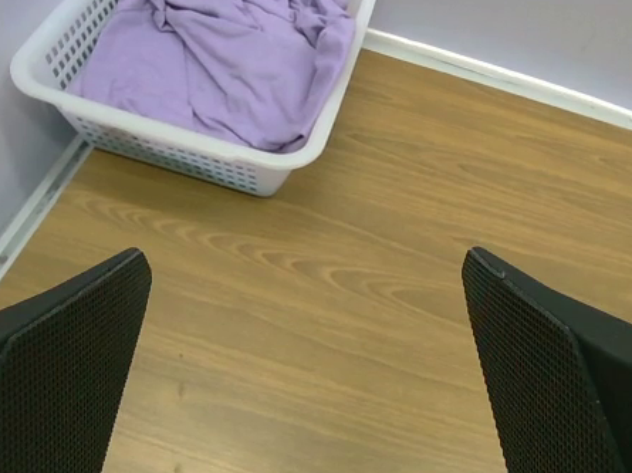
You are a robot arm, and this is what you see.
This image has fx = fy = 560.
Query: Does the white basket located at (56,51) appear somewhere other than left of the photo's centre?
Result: No
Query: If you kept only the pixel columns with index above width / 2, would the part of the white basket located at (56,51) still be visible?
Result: No
